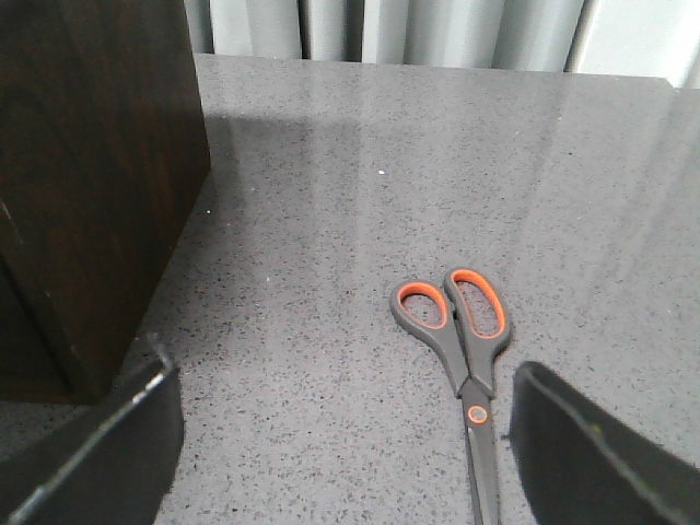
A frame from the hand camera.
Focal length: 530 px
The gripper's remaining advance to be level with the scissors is 8 in.
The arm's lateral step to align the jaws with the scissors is 3 in to the right.
